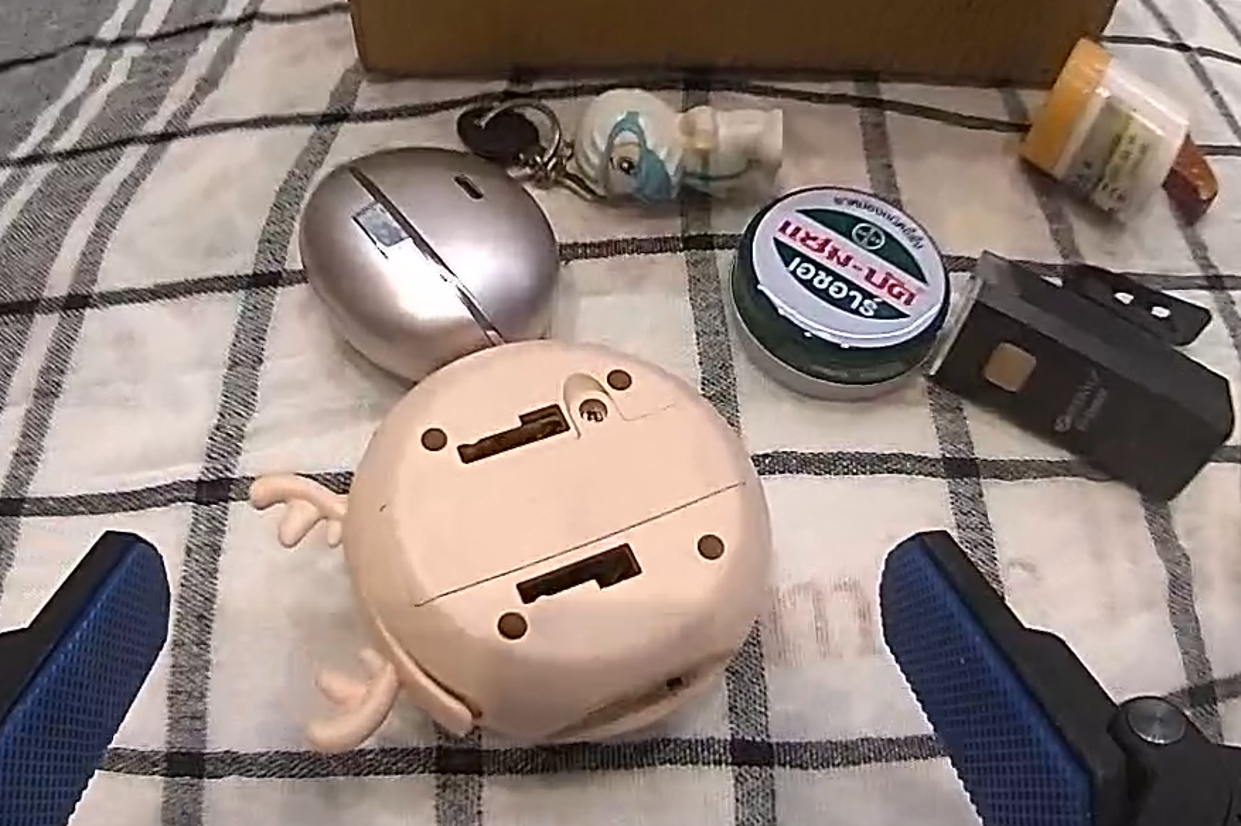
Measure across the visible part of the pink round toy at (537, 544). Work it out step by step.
Actual span ≈ 6.8 cm
Endpoints: (351, 589), (762, 492)
Apparent span = sqrt((762 - 351)^2 + (589 - 492)^2) = 422 px
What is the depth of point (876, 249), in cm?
18.0
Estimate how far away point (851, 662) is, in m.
0.144
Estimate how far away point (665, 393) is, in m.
0.145
